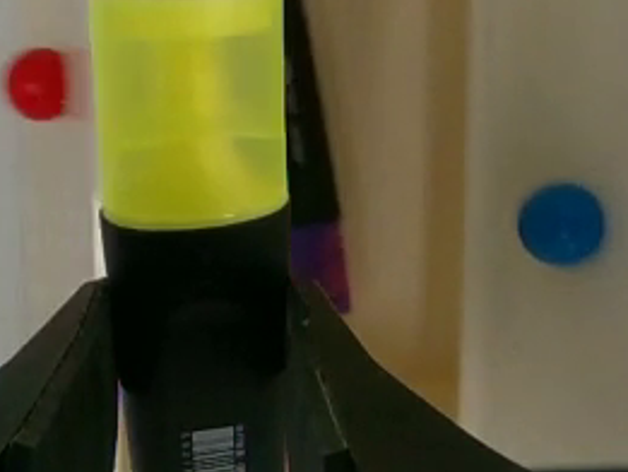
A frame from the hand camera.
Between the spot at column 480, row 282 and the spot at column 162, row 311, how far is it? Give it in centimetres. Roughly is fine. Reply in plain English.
The straight-line distance between the spot at column 162, row 311 and the spot at column 480, row 282 is 14 centimeters.
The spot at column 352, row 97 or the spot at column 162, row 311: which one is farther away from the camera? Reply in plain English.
Ranking the spot at column 352, row 97 and the spot at column 162, row 311 by depth, the farther comes out as the spot at column 352, row 97.
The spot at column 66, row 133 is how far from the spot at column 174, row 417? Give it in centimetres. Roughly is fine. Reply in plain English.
The distance of the spot at column 174, row 417 from the spot at column 66, row 133 is about 12 centimeters.
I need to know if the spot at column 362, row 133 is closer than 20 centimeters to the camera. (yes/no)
no
